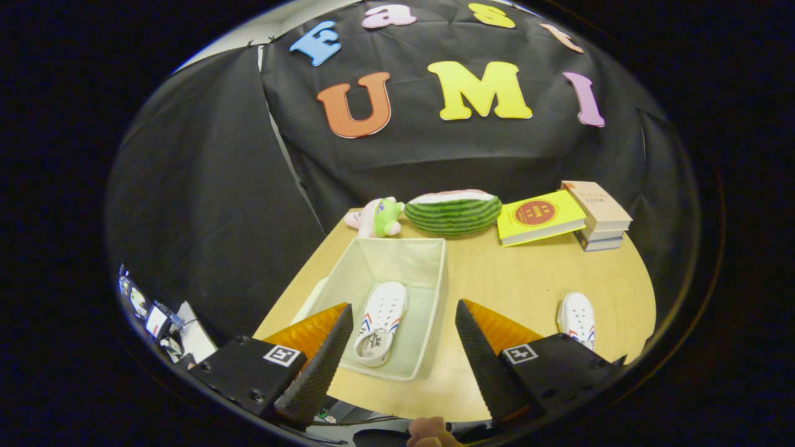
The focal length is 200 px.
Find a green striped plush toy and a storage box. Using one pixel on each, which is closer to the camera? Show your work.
Green striped plush toy: pixel (448, 213), depth ≈ 55.1 cm
Storage box: pixel (379, 261), depth ≈ 42.7 cm
Depths: 42.7 < 55.1
Answer: storage box
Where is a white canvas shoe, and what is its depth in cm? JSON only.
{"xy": [385, 309], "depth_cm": 36.5}
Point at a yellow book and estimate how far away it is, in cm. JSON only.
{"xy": [545, 216], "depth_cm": 48.0}
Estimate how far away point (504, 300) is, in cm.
37.8
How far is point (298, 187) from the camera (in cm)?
98.2
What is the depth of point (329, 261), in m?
0.623
